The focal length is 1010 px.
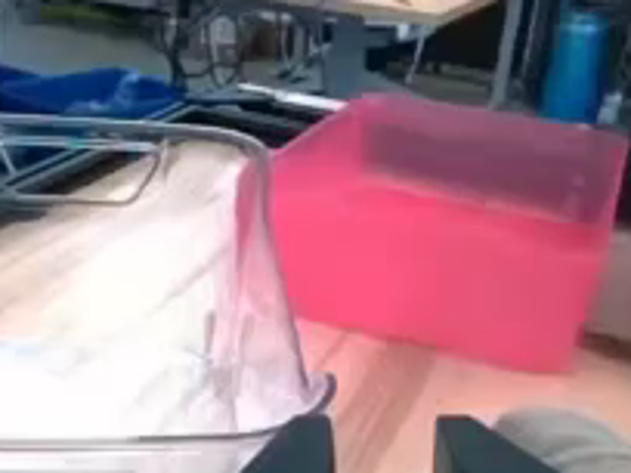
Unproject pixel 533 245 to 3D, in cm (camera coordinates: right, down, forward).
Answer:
(10.4, 0.5, 48.1)

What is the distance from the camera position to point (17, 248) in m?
0.572

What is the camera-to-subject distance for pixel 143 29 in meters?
4.980

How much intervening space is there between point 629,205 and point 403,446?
0.383m

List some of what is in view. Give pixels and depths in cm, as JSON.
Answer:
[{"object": "red bin", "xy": [450, 221], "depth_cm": 49.1}]

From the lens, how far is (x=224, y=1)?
243.2 centimetres

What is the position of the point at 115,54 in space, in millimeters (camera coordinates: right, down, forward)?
(-885, -801, 4473)

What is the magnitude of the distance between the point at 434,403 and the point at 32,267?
9.41 inches

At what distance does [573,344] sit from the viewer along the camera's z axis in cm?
49.3

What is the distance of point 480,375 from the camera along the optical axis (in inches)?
19.26

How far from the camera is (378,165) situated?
685 mm

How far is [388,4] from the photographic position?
2.353 m

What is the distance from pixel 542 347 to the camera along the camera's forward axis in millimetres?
496
